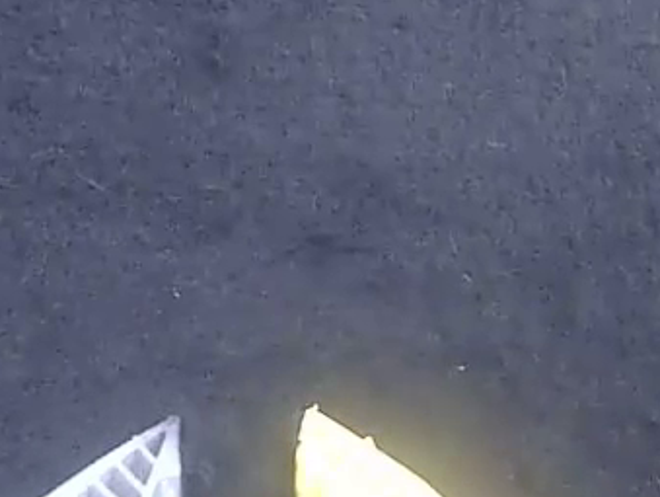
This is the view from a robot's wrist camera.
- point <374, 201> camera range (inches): 7.0
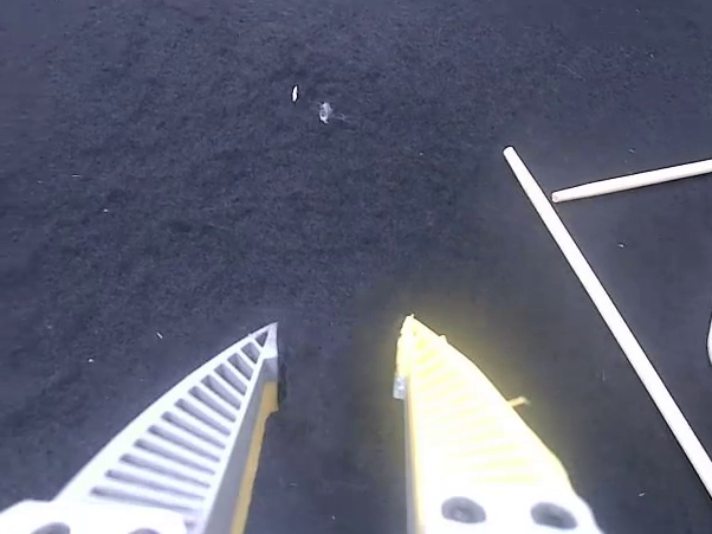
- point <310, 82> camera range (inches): 9.4
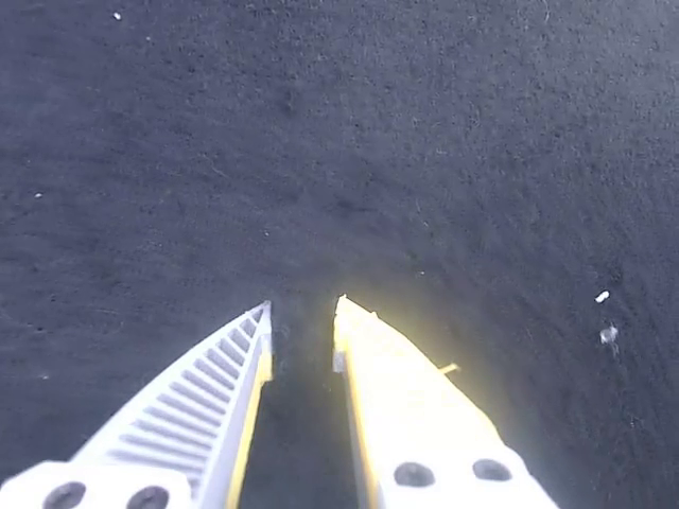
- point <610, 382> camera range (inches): 7.9
